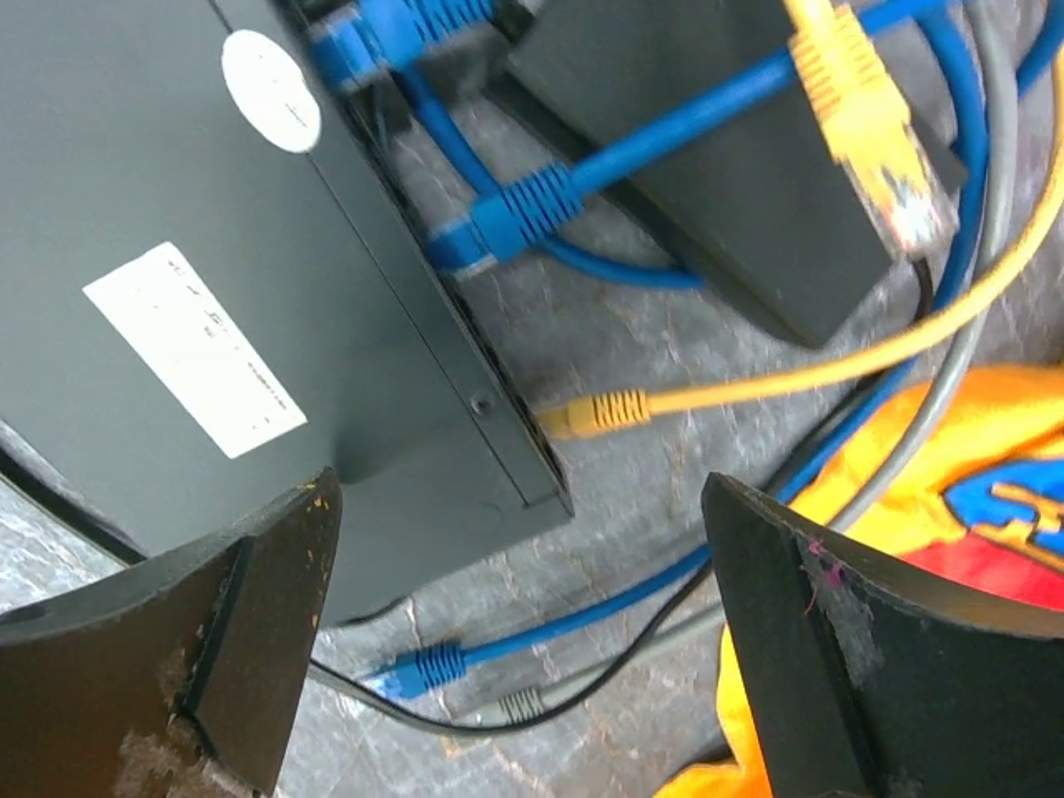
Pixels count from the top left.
How far is the white label at pixel column 153, row 298 from me, looking through this camera in centimeters? No need to be exact. Digits only. Answer: 13
If you measured straight from the yellow plug at pixel column 855, row 98 to the white label at pixel column 153, row 298 with a ruler, what would you get in centimeters? No need to be exact. Digits only. Answer: 14
What is the maximum extent of the white label at pixel column 153, row 298 in centimeters? No need to be exact. Digits only. Answer: 5
